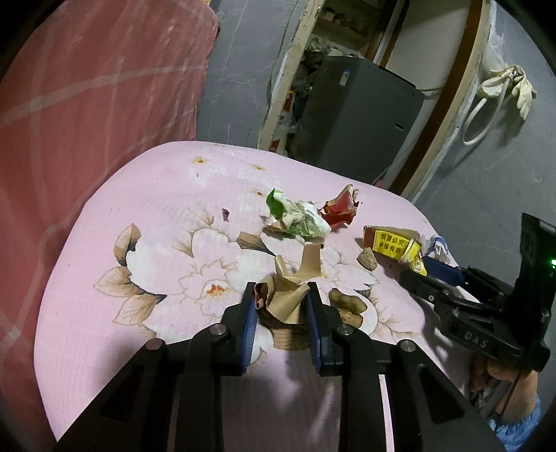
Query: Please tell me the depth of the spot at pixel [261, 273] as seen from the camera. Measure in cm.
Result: Approximately 13.5 cm.
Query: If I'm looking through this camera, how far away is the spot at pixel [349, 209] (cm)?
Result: I'd estimate 18.7 cm.
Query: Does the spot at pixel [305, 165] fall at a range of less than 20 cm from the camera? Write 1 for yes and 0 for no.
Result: 0
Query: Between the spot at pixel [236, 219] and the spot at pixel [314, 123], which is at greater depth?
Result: the spot at pixel [314, 123]
